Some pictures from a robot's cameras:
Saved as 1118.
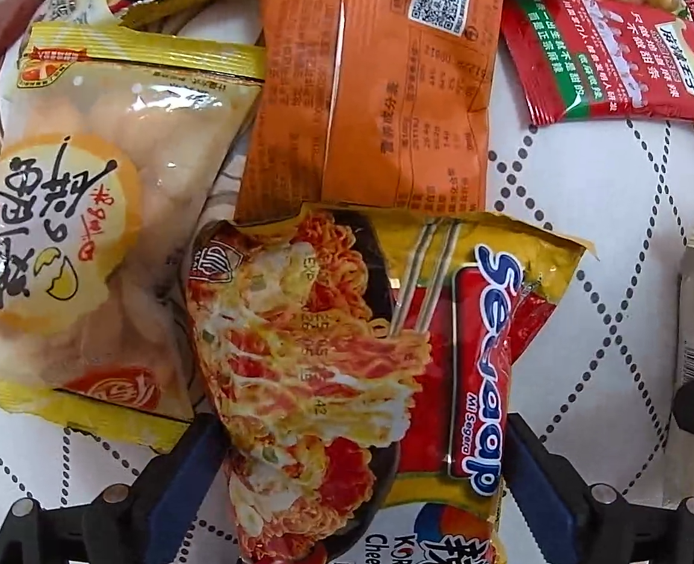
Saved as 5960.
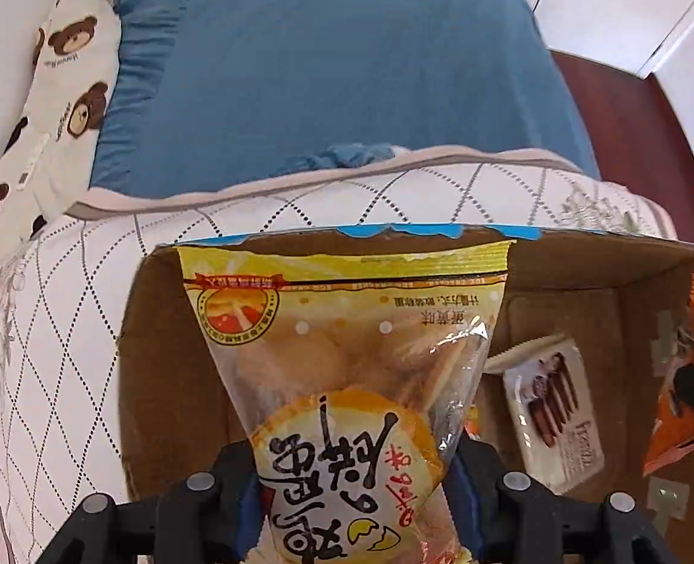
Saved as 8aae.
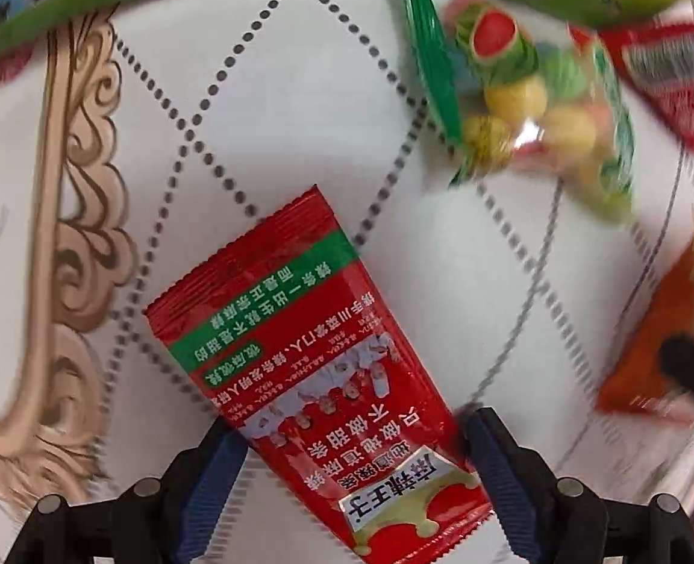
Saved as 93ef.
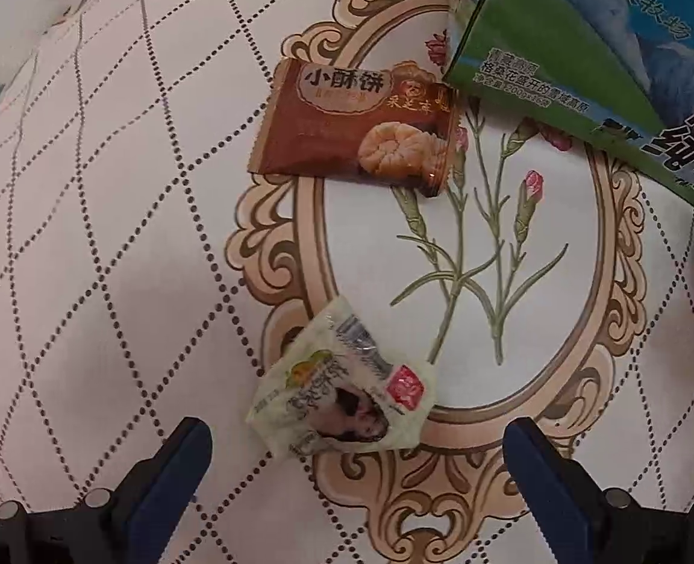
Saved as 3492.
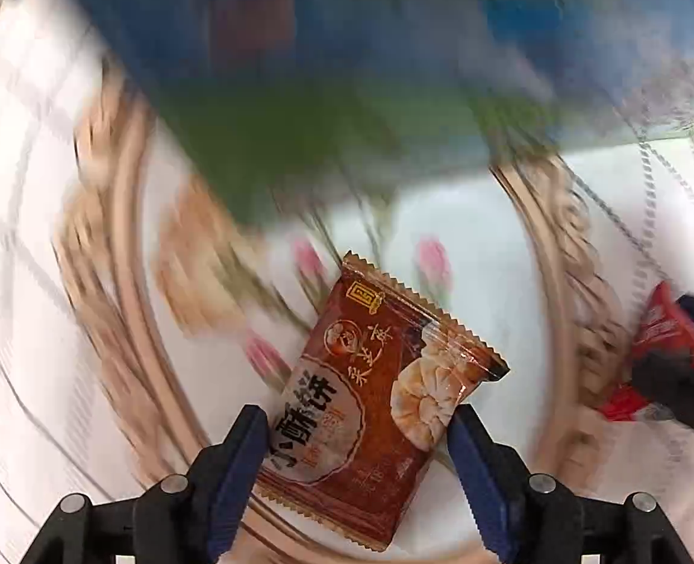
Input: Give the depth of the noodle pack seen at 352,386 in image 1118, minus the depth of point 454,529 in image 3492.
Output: -0.030 m.
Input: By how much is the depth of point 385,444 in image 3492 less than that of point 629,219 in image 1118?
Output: 0.033 m.
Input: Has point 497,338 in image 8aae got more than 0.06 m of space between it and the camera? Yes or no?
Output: Yes.
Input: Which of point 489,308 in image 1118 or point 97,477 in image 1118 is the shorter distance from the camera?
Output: Point 489,308 in image 1118.
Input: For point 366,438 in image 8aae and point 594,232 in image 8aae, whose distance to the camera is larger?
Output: Point 594,232 in image 8aae.
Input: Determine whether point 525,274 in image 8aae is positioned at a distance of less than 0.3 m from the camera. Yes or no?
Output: Yes.
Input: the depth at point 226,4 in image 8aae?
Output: 0.112 m.
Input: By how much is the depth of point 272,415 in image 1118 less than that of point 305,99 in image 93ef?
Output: 0.089 m.
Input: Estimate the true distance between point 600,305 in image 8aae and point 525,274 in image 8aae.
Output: 0.048 m.
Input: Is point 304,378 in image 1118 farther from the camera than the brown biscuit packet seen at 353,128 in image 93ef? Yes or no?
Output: No.
